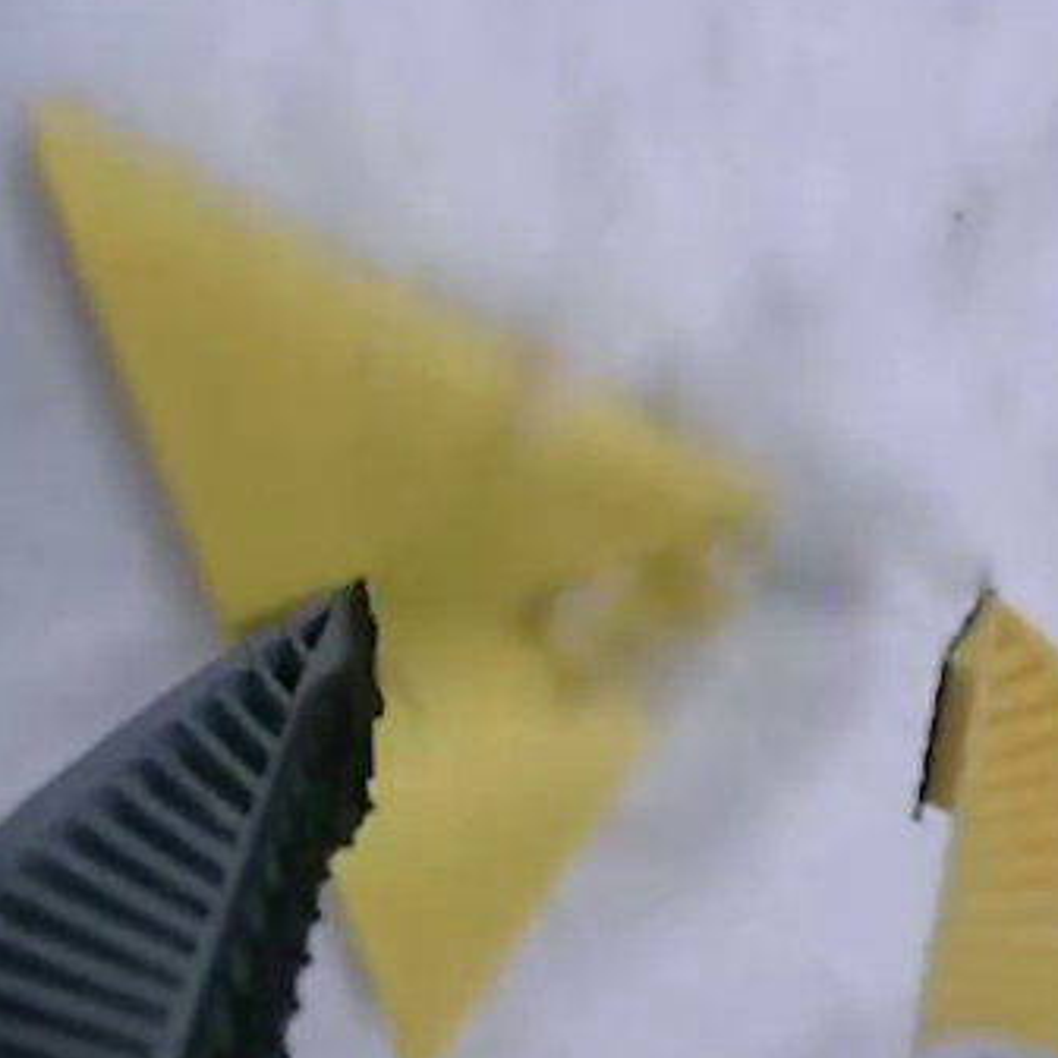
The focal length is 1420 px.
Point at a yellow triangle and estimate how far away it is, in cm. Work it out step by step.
Location: (338, 432)
Endpoints: (211, 598), (641, 418)
Size in pixels = √((641 - 211)² + (598 - 418)²) = 466 px
True size ≈ 4.1 cm
Distance = focal length × true size / size in pixels = 1420 × 4.1 / 466 = 12.5 cm
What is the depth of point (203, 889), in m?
0.093
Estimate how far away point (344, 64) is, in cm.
11.1
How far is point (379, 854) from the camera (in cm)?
13.2
